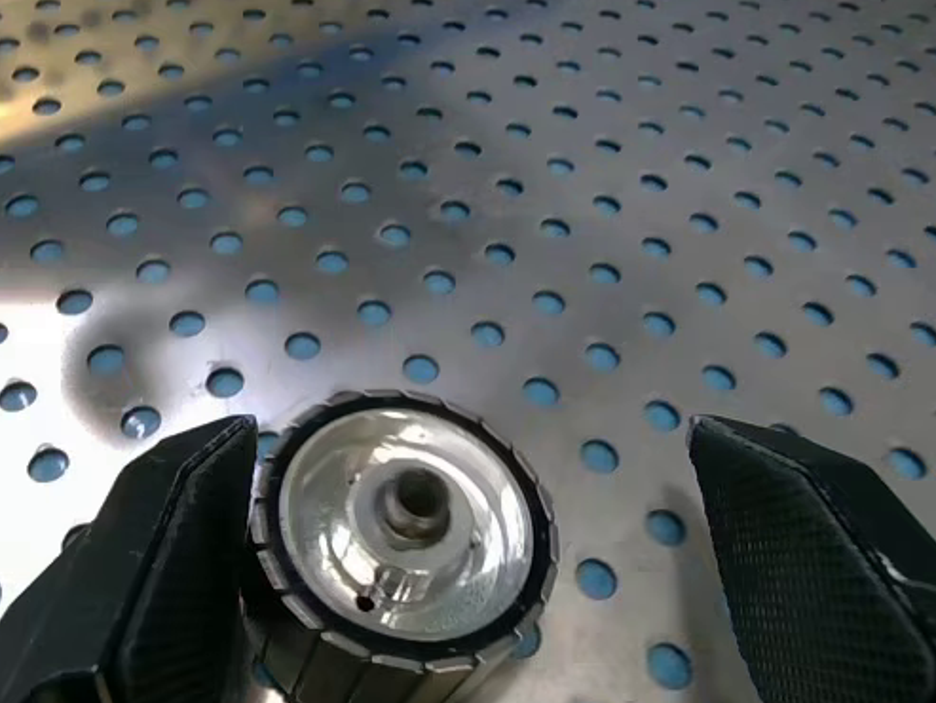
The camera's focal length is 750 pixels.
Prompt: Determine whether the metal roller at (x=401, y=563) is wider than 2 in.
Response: no

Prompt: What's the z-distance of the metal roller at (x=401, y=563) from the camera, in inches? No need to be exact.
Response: The estimated depth of the metal roller at (x=401, y=563) from the camera is 3 in.

